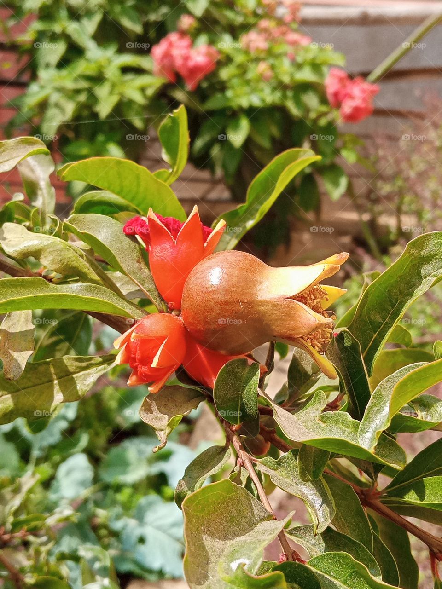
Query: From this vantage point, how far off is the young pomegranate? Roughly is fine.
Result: The z-distance from the camera to the young pomegranate is 11 inches.
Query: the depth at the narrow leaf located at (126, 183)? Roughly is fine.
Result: The distance from the camera to the narrow leaf located at (126, 183) comes out to 13 inches.
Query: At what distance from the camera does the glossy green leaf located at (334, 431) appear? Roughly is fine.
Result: Looking through the camera, the glossy green leaf located at (334, 431) is about 10 inches away.
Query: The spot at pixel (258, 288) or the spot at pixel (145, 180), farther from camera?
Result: Of the spot at pixel (258, 288) and the spot at pixel (145, 180), the one farther from the camera is the spot at pixel (145, 180).
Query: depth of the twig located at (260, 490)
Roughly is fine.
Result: The camera depth at the twig located at (260, 490) is 10 inches.
